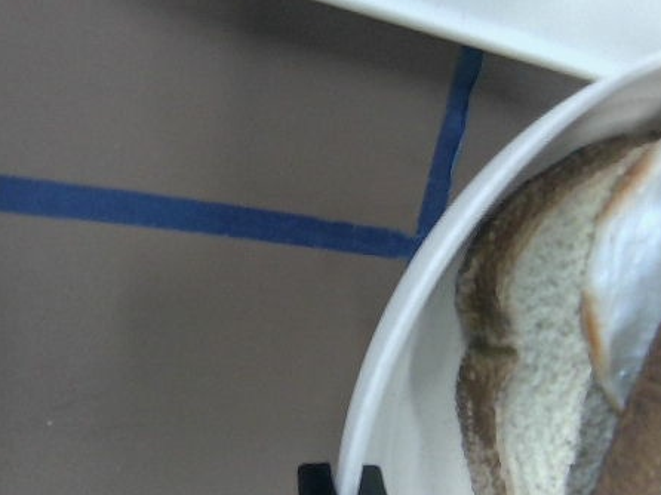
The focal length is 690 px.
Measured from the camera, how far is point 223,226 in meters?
0.210

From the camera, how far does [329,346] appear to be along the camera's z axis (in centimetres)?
23.5

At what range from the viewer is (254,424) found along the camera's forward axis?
231mm

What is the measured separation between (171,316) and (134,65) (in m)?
0.075

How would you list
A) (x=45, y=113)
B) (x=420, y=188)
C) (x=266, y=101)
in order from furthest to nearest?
(x=420, y=188)
(x=266, y=101)
(x=45, y=113)

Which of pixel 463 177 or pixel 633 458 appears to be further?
pixel 463 177

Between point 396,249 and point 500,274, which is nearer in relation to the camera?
point 500,274

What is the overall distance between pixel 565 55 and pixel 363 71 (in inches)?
2.90

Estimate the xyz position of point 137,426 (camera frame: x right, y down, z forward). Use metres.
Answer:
(-0.062, 0.057, 0.215)

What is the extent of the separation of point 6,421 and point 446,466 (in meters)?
0.129

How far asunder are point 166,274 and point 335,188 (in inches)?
2.38

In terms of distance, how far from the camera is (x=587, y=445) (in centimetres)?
16.6

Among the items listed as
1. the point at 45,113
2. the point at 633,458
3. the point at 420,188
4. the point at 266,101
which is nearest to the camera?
the point at 633,458

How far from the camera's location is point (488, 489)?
0.560ft

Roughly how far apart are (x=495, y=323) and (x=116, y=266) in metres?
0.109

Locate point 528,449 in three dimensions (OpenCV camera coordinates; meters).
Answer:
(0.047, 0.048, 0.167)

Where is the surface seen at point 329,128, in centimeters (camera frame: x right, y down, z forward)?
(0.0, -3.7, 21.6)

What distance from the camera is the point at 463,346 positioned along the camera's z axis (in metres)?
0.172

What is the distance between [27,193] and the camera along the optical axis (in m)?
0.186

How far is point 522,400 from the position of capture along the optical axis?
16.6 centimetres

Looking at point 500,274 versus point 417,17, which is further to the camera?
point 417,17

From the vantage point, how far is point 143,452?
0.716 feet

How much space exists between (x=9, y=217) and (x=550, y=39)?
0.181m
